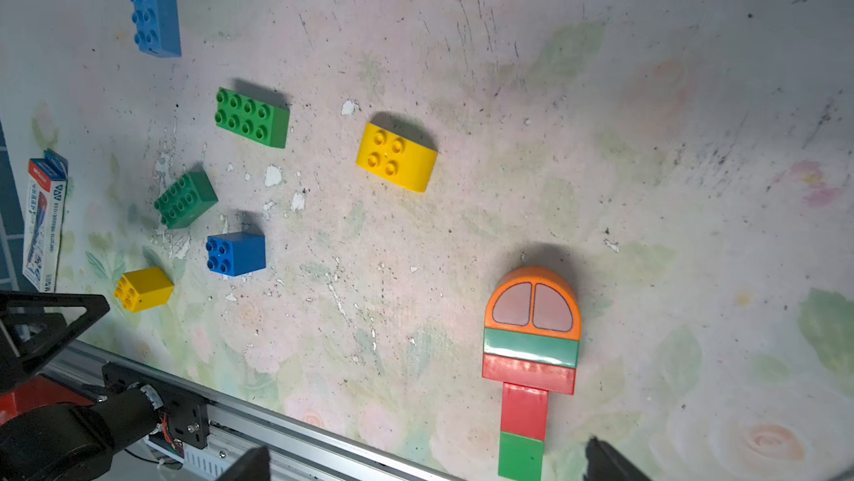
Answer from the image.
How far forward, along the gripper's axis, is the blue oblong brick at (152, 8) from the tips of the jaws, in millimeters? 316 millimeters
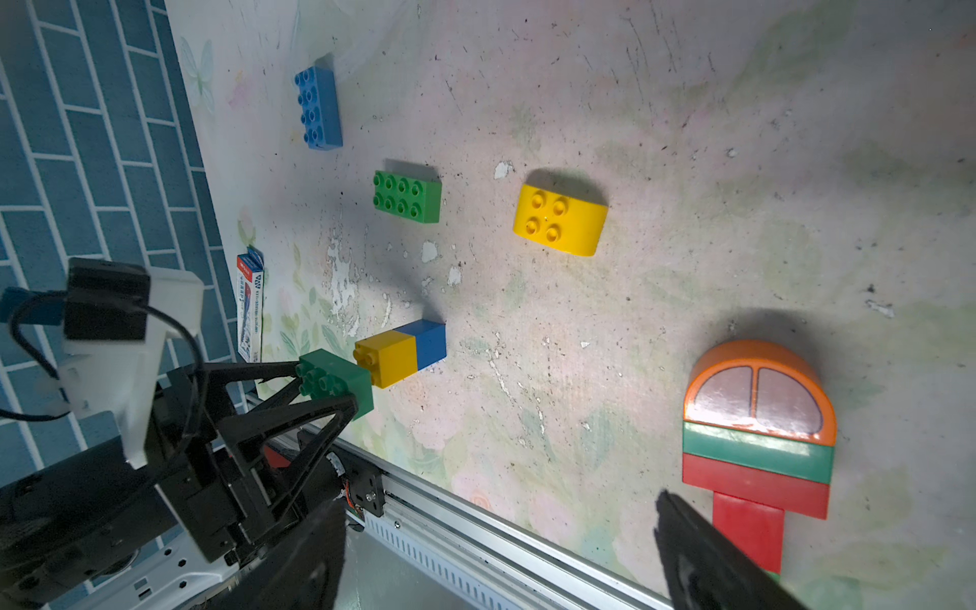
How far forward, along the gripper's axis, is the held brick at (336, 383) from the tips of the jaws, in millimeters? 129 millimeters
